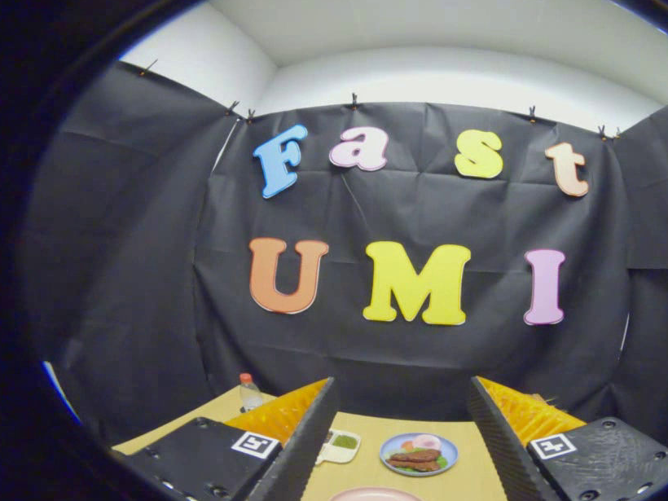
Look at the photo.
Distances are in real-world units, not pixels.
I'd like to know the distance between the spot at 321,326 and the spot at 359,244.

about 35.2 cm

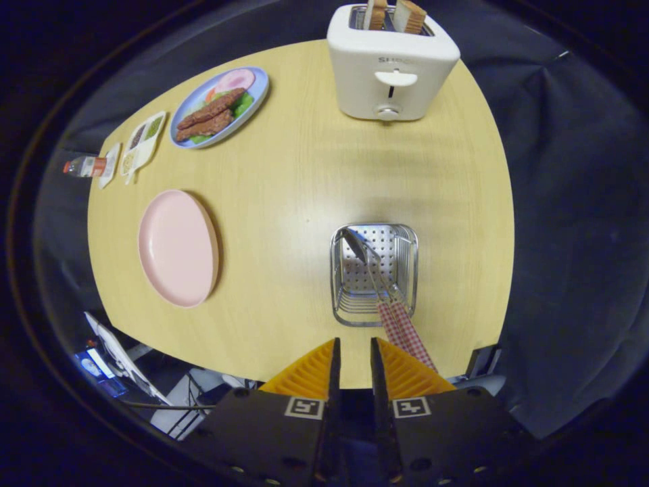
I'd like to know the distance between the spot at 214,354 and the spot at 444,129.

about 60.9 cm

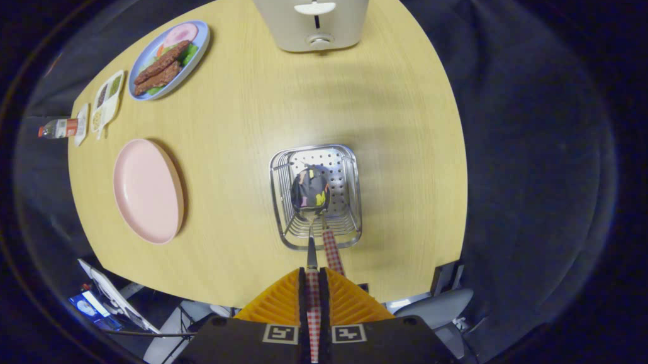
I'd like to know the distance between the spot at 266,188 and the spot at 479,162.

about 60.4 cm

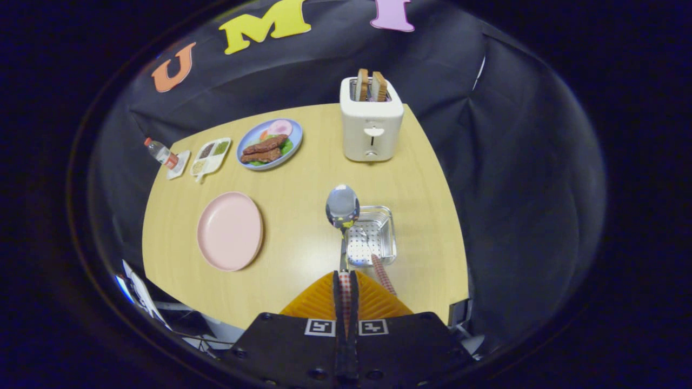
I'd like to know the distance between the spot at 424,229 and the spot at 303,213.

about 26.4 cm

